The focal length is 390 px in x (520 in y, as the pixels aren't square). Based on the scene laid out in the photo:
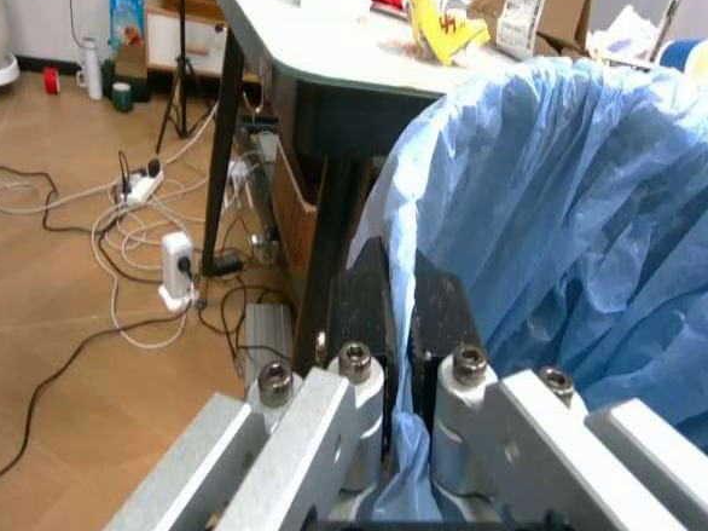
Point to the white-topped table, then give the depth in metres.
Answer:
[299,32], 0.322 metres

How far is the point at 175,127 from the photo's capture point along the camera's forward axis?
1.888 m

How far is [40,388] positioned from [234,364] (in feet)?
1.455

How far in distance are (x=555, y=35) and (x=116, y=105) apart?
213.7cm

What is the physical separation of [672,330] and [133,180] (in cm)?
169.2

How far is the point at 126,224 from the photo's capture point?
4.556 ft

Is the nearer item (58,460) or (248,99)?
(58,460)

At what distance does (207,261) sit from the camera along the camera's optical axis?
1129mm

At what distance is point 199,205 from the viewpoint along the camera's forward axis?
1563 mm

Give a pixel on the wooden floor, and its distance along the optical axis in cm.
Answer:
(58, 321), 106.0 cm

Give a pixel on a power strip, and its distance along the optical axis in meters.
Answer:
[173, 267], 1.123 meters

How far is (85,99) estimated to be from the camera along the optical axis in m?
1.973

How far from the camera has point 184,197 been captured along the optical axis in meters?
1.577

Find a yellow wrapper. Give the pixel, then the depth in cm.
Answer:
(439,32), 35.0 cm

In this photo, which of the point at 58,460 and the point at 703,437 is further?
the point at 58,460

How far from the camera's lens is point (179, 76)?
182.7cm

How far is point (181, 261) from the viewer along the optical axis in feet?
3.703

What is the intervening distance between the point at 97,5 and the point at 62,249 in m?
1.330

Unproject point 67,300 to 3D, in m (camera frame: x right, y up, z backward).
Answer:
(-0.815, -0.074, -1.111)

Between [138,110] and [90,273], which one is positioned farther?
[138,110]

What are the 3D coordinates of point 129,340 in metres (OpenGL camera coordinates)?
(-0.610, -0.153, -1.066)
